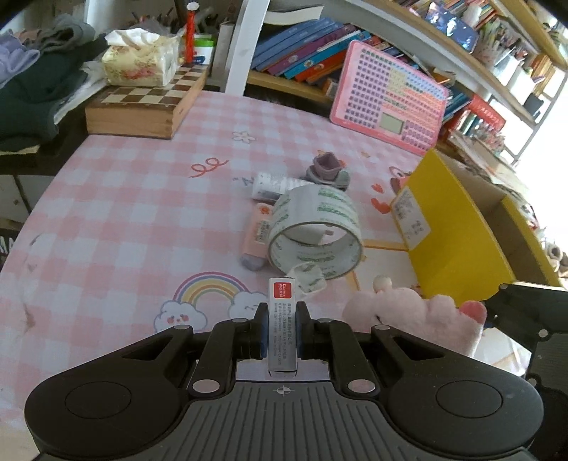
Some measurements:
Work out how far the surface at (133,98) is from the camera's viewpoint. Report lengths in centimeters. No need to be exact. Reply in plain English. The distance from the camera to the surface at (133,98) is 30 cm.
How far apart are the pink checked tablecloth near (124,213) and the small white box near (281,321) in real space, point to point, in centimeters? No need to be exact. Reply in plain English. The direct distance between the pink checked tablecloth near (124,213) and the small white box near (281,321) works out to 21 cm.
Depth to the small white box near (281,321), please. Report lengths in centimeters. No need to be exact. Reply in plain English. The small white box near (281,321) has a depth from the camera of 13 cm.
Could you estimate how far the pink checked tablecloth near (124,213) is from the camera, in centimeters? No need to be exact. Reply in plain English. The pink checked tablecloth near (124,213) sits 24 cm from the camera.
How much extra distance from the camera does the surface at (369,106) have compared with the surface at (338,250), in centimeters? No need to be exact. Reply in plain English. Relative to the surface at (338,250), the surface at (369,106) is further back by 27 cm.
